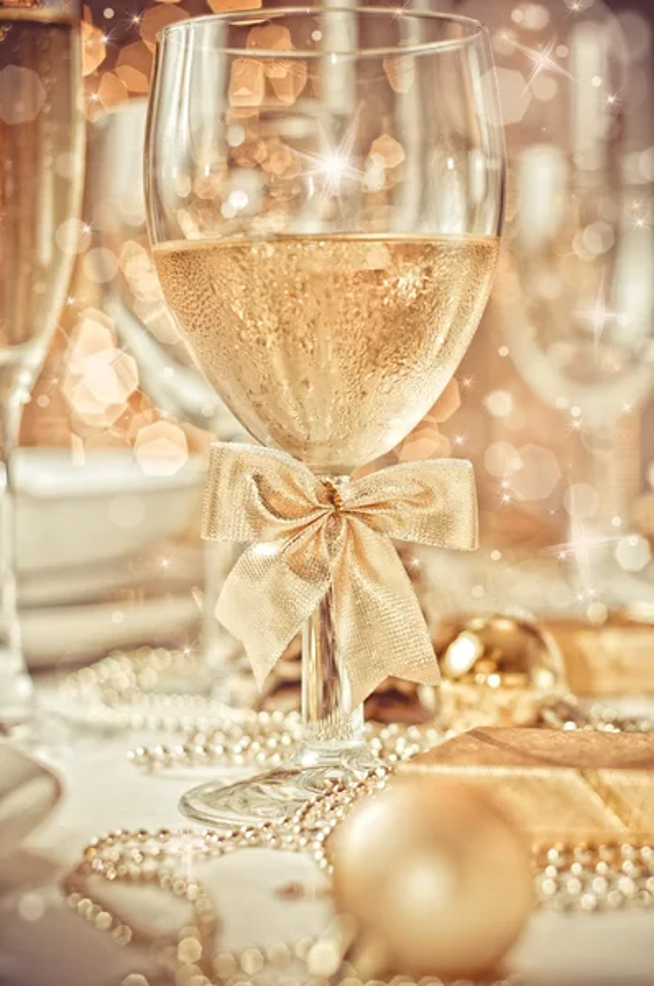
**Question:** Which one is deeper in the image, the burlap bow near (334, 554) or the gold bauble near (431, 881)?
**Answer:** The burlap bow

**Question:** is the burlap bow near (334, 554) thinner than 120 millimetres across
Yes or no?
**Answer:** Yes

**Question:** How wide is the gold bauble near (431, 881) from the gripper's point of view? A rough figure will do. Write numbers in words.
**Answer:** Thirty-nine millimetres

